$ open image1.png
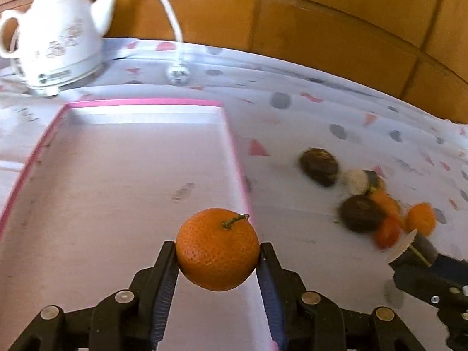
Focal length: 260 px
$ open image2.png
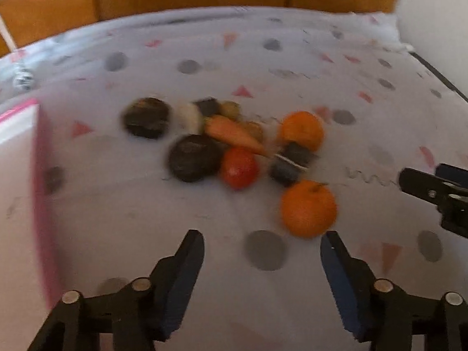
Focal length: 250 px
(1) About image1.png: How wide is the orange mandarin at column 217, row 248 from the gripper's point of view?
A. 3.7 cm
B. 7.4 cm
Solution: A
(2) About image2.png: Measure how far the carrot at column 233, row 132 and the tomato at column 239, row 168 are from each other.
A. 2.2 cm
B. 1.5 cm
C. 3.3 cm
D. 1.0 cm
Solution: C
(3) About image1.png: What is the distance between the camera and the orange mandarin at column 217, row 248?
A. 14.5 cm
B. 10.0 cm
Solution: B
